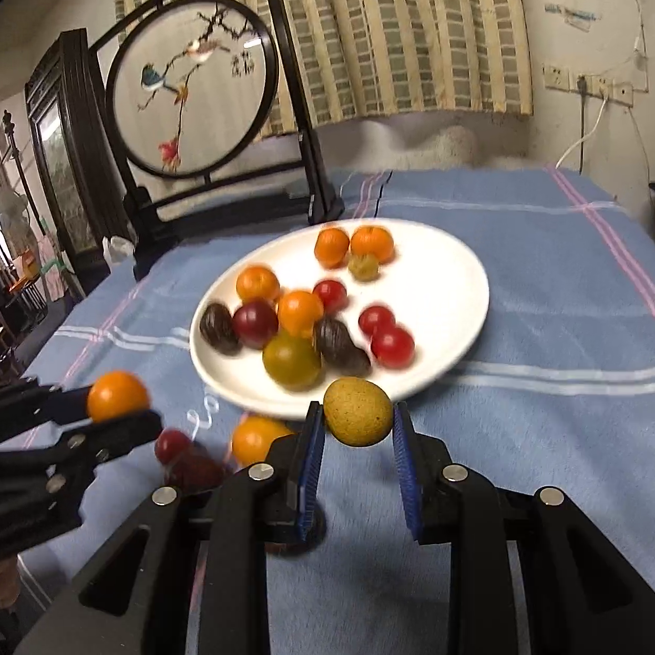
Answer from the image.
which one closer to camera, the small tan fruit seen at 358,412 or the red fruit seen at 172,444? small tan fruit
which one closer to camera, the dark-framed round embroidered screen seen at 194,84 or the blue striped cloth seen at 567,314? blue striped cloth
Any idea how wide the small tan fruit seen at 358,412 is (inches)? 1.0
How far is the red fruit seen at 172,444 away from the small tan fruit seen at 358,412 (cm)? 15.3
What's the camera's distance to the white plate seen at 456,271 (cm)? 28.0
